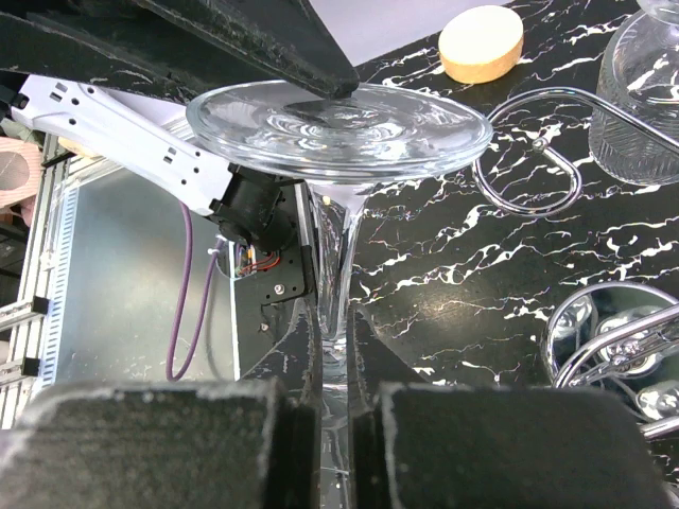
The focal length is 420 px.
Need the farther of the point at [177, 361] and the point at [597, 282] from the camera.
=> the point at [177, 361]
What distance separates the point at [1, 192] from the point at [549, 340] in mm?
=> 1323 mm
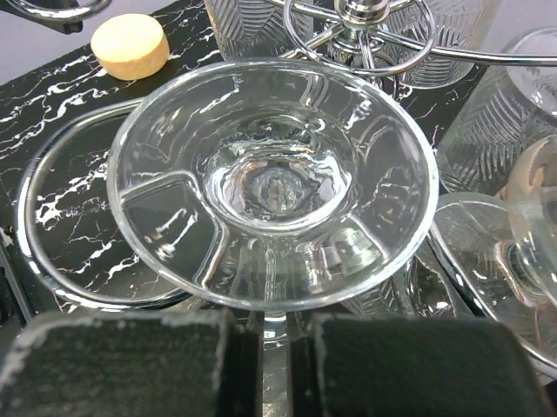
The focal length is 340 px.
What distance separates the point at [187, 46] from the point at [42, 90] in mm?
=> 236 mm
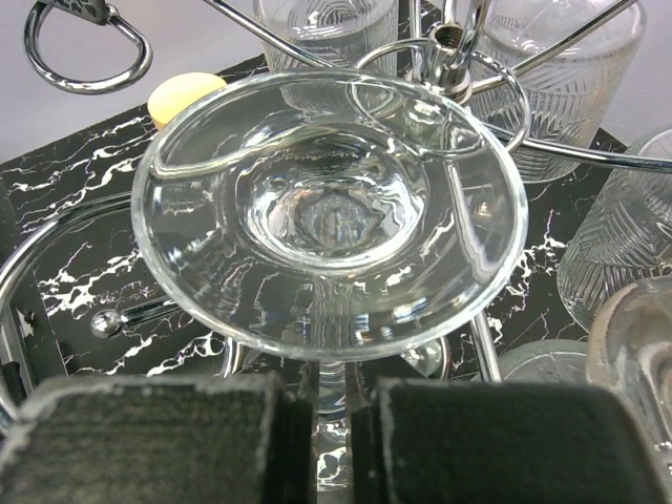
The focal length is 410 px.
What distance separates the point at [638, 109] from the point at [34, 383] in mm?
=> 750 mm
